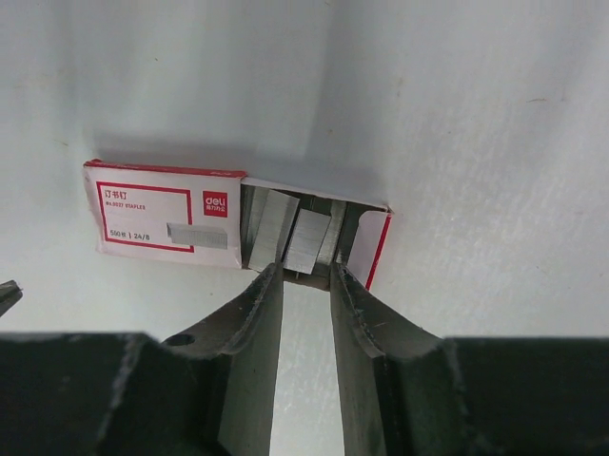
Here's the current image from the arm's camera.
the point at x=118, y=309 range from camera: 7.3 inches
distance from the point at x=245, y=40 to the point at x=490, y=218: 4.3 inches
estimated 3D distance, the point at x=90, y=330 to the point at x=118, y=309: 1.0 inches
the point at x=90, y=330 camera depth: 7.6 inches
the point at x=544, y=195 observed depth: 5.1 inches
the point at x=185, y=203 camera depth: 5.9 inches
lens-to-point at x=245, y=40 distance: 5.2 inches
